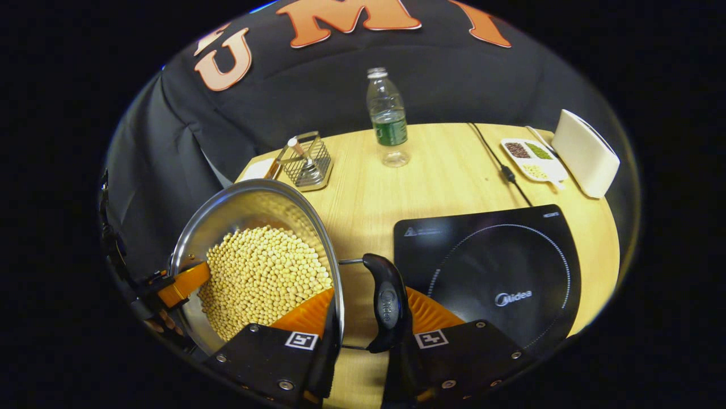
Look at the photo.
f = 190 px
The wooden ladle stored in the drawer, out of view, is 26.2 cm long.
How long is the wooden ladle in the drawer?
The wooden ladle is 26.2 cm long.

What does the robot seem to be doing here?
It seems to be holding a metal pot by its handle and tilting the contents.

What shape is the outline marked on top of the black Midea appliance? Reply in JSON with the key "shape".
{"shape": "circle"}

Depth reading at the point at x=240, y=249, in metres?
0.204 m

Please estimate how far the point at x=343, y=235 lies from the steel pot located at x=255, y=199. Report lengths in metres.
0.132 m

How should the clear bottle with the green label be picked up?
Gently, around its middle

